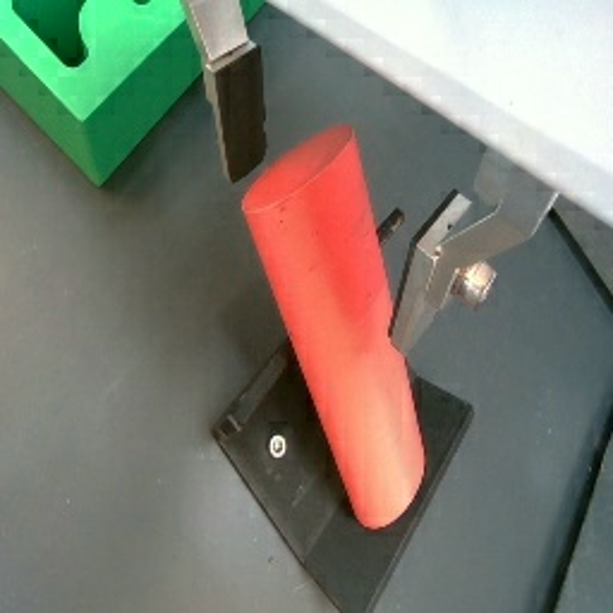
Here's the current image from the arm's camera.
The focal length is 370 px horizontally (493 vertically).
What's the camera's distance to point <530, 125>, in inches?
Looks like 2.4 inches.

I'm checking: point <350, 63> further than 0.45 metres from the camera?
No

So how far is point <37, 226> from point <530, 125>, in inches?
I'd say 9.4 inches.

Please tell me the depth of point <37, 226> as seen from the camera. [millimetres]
I'd estimate 209 millimetres.

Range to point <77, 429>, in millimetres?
The camera is 194 millimetres from point <77, 429>.

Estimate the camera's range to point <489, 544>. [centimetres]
Estimated at 25.7 centimetres.

